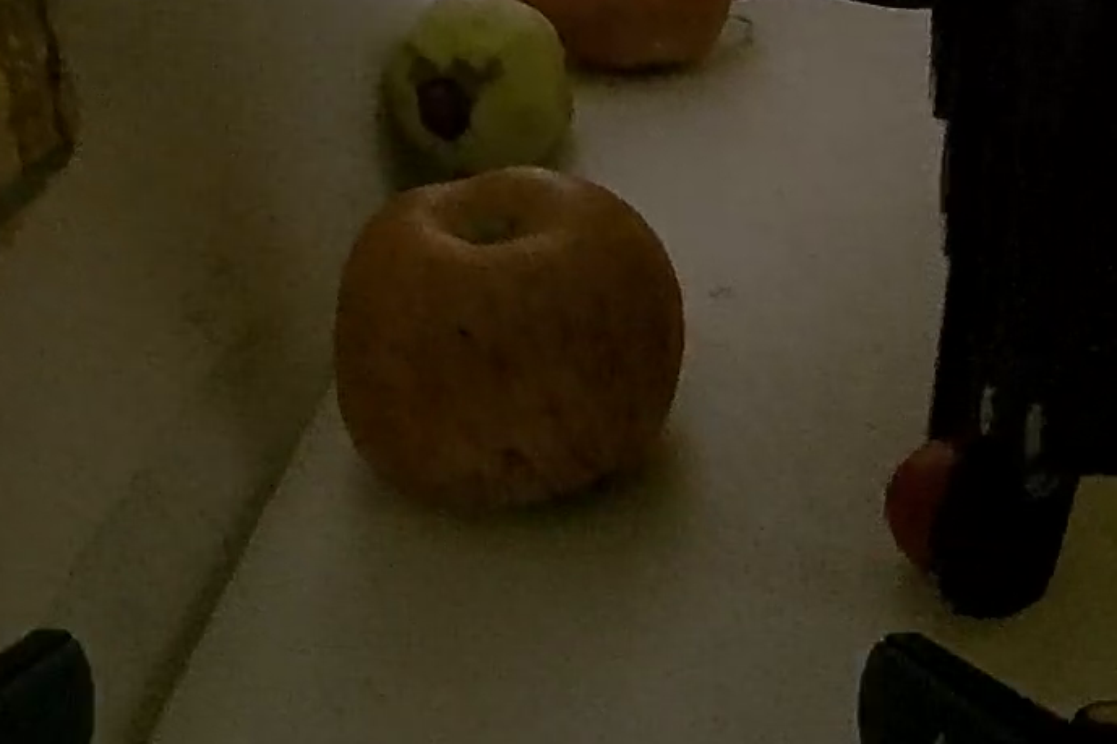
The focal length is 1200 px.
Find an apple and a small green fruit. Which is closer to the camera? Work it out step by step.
Apple: at (506, 349), depth ~ 20.1 cm
Small green fruit: at (479, 86), depth ~ 30.6 cm
Depths: 20.1 < 30.6
Closer: apple
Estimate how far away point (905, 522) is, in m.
0.19
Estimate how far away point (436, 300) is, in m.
0.20
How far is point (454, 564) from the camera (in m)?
0.22
